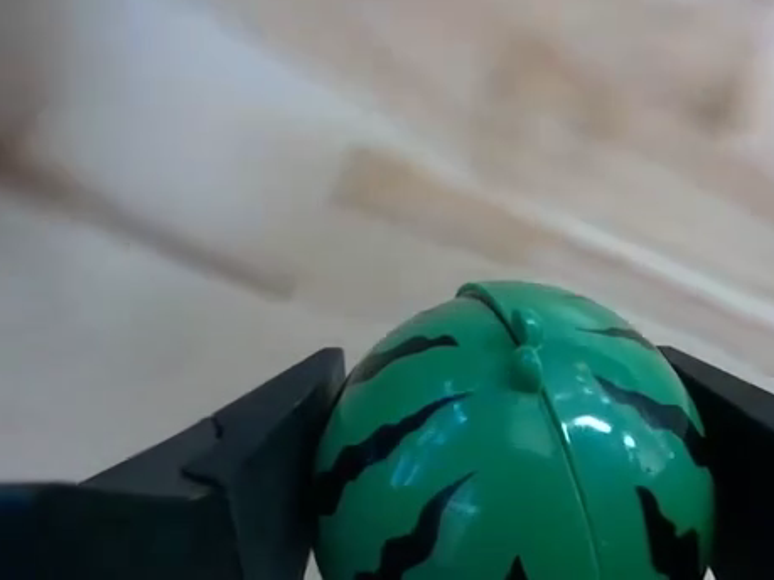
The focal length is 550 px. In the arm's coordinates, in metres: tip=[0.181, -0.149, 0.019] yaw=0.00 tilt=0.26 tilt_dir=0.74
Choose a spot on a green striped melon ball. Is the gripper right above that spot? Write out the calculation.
Green striped melon ball: at (513, 437)
Where the gripper would land: (508, 377)
Offset right in the image ≈ -0.012 m
Offset up in the image ≈ 0.009 m, after correcting for the viewing angle (in raw pixels, the point is below the landing spot)
Image right, in the arm's axes = (cos(yaw), sin(yaw)) = (cos(0.00), sin(0.00)) = (1.000, 0.000)
Image up, in the arm's axes = (-sin(yaw), cos(yaw)) = (0.000, 1.000)
Move = offset right · image right + offset up · image up = -0.012 · (1.000, 0.000) + 0.009 · (0.000, 1.000) = (-0.012, 0.009) m
New position = tip + move = (0.181, -0.149) + (-0.012, 0.009) = (0.169, -0.140) m
Distance to move = √((-0.012)² + 0.009²) = 0.015 m
Lined up (within 0.02 m)? 0.015 < 0.02, so yes
